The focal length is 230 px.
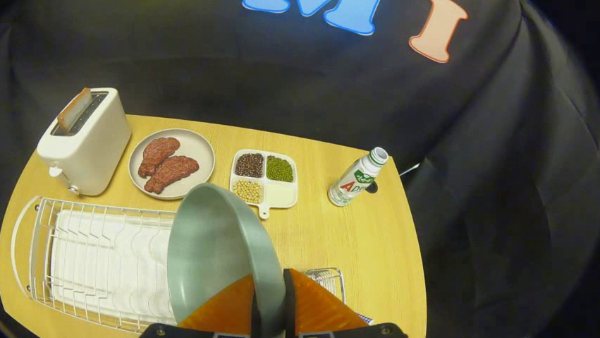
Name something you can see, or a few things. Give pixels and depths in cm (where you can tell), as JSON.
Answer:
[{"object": "small bottle", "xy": [358, 177], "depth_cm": 47.5}, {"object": "grey-green plate", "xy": [213, 251], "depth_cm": 20.0}, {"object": "table", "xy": [376, 244], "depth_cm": 52.6}, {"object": "white wire dish rack", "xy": [101, 262]}, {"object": "white toaster", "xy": [85, 142], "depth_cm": 27.4}, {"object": "small wire basket", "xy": [328, 279]}]

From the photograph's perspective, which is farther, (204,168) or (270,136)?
(270,136)

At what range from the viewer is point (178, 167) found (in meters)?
0.461

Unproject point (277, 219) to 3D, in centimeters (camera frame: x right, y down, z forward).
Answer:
(-4.8, 12.6, 48.9)

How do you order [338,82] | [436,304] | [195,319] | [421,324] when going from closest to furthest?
[195,319]
[421,324]
[338,82]
[436,304]

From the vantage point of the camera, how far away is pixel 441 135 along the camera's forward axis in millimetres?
817

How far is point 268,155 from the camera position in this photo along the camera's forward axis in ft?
1.897

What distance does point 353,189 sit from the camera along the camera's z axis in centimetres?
50.1

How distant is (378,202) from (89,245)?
0.715m

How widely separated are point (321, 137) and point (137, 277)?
73.9cm

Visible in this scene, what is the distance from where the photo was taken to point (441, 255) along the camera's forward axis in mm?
847

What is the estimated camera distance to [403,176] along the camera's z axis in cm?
100.2

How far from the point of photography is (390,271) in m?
0.486

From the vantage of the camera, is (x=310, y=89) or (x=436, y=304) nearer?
(x=310, y=89)

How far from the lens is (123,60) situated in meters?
0.419

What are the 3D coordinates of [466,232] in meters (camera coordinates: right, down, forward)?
(0.711, 0.284, 0.751)

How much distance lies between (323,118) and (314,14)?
1.285ft

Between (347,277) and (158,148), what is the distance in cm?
55.1
